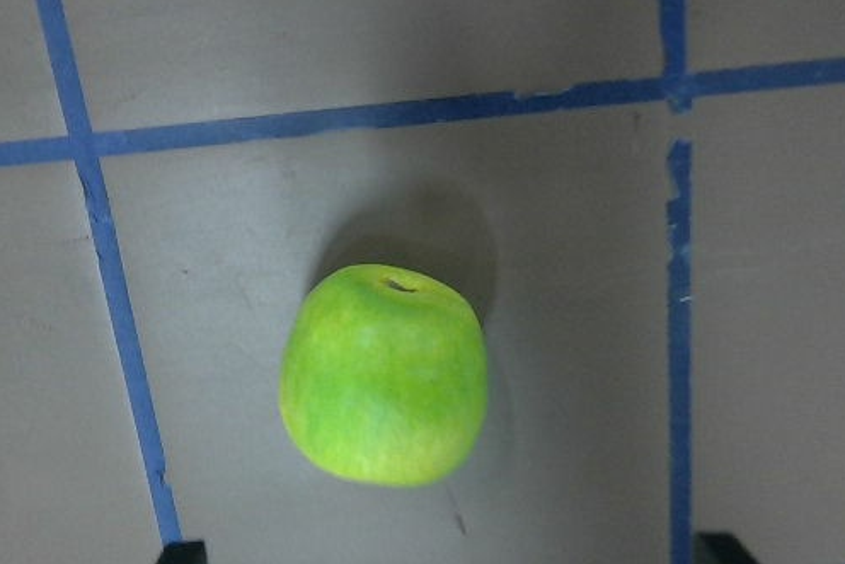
> Give your best guess for how wide the green apple is. Reply in plain English.
The green apple is approximately 0.075 meters in width.
> Depth reading at the green apple? Reply in plain English.
From where the picture was taken, the green apple is about 0.271 meters away.
